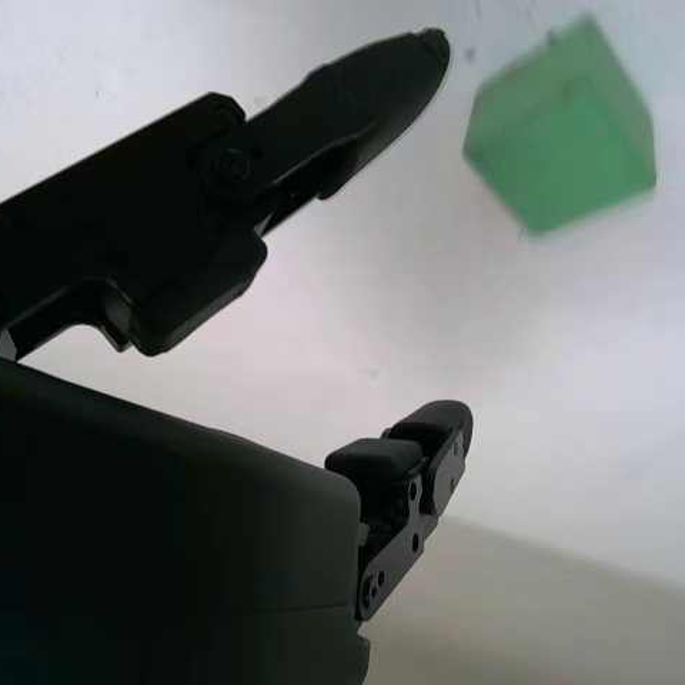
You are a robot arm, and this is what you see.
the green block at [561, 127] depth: 18.8 centimetres
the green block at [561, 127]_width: 6.6 centimetres
